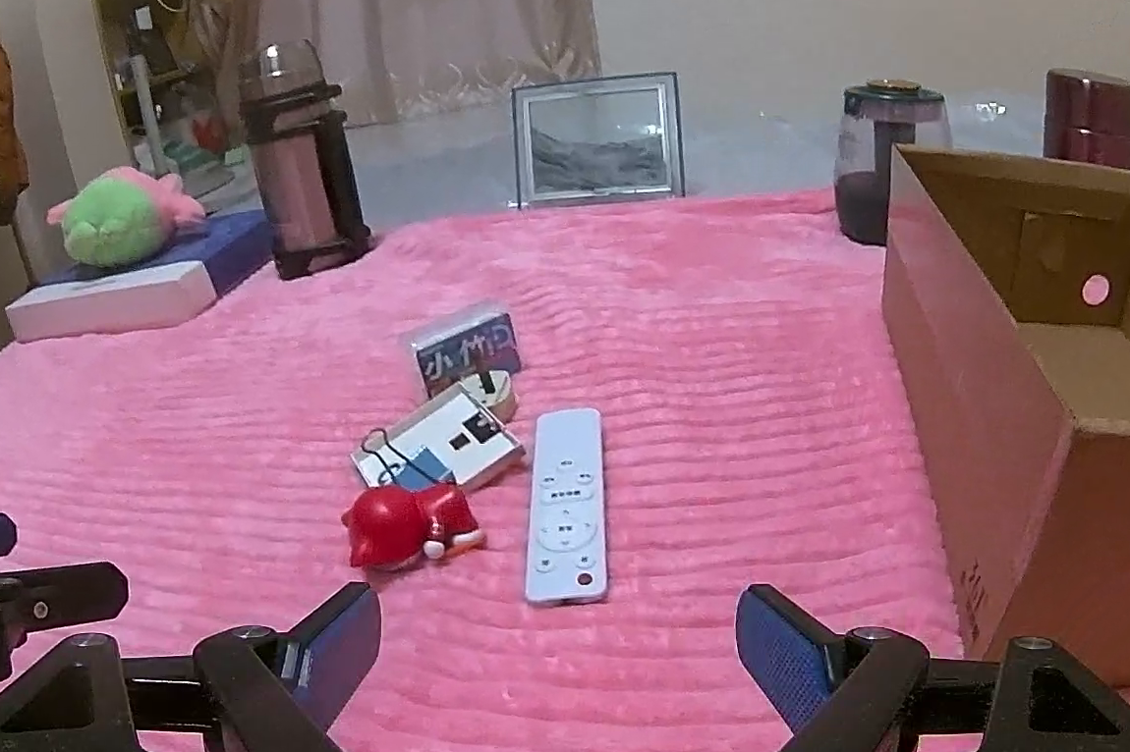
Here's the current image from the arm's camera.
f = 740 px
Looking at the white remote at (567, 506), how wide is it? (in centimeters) 3.9 cm
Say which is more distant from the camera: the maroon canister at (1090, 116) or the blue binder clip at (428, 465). The maroon canister
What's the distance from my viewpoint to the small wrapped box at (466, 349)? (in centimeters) 50.9 cm
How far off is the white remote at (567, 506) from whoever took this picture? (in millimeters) 384 mm
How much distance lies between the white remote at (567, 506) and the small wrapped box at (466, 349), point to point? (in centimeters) 17.1 cm
